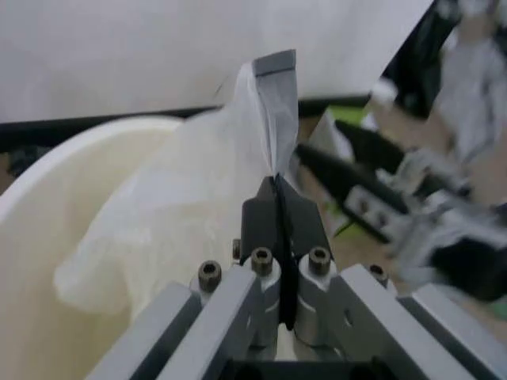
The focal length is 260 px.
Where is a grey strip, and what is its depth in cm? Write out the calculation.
Location: (276, 66)
Edges: (253, 67), (295, 59)
Size in pixels = sqrt((295 - 253)^2 + (67 - 59)^2) = 43 px
Real size: about 2.8 cm
Distance = focal length * real size / size in pixels = 260 * 2.8 / 43 = 16.9 cm
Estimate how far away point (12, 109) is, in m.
0.41
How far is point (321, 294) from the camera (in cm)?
8.7
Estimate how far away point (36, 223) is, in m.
0.21
